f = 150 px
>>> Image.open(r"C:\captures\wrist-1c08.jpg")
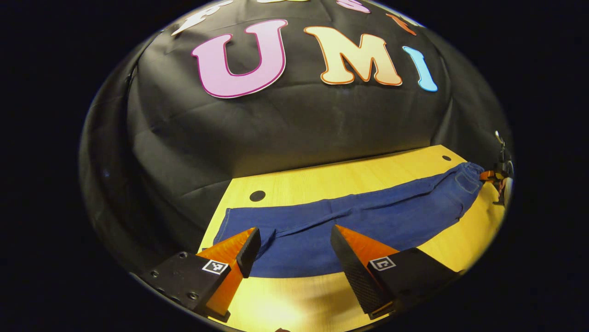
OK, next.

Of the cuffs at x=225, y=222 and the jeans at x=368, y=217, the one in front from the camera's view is the jeans.
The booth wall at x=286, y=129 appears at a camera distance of 432 millimetres.
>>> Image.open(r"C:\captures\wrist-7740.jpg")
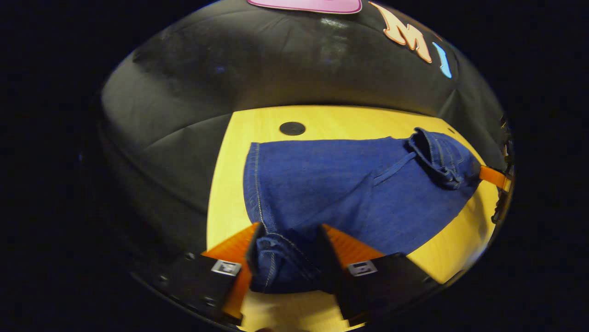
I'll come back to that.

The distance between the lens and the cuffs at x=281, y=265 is 106 millimetres.
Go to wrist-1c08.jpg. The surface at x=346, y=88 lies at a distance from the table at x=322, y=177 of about 335 millimetres.
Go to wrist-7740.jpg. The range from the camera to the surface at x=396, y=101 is 395 millimetres.
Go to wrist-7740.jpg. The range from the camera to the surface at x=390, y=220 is 144 millimetres.
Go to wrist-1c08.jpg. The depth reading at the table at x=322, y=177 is 490 millimetres.
